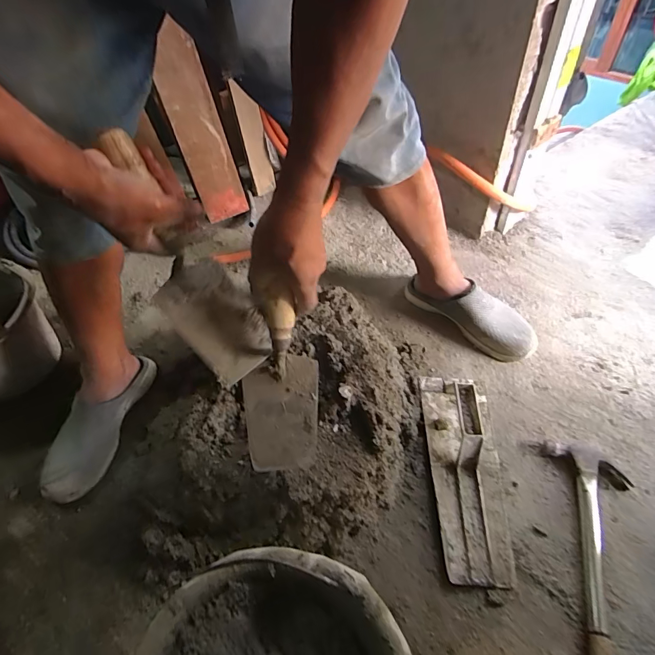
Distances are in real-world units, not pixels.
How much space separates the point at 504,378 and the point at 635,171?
0.74 metres

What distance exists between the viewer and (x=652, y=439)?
59.5cm

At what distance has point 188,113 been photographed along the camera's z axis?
0.87m

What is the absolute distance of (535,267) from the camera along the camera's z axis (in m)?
0.83

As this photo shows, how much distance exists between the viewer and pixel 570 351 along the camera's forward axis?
705 mm

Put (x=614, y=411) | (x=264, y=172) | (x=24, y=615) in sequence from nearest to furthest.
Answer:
1. (x=24, y=615)
2. (x=614, y=411)
3. (x=264, y=172)

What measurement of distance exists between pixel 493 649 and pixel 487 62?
834 mm

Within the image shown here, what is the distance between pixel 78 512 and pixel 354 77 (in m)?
0.69

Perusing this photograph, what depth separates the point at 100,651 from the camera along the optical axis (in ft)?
1.64

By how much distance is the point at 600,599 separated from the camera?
0.48 metres

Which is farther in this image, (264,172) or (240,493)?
(264,172)

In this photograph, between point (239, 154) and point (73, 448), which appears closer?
point (73, 448)

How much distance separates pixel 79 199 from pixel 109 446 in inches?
17.32

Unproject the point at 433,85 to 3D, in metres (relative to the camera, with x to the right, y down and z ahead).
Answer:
(0.194, -0.442, 0.731)

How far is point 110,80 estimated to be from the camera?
42.8 centimetres

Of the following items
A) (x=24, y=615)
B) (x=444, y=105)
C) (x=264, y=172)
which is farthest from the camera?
(x=264, y=172)

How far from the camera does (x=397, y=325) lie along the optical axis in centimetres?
77.4

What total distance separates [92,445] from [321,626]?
43.4cm

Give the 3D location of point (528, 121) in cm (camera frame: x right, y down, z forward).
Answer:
(36.0, -36.9, 71.5)

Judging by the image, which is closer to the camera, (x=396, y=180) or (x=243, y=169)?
(x=396, y=180)

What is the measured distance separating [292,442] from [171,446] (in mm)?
224

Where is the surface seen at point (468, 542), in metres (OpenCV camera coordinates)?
(0.186, 0.284, 0.529)

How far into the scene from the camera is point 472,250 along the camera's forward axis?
0.88m
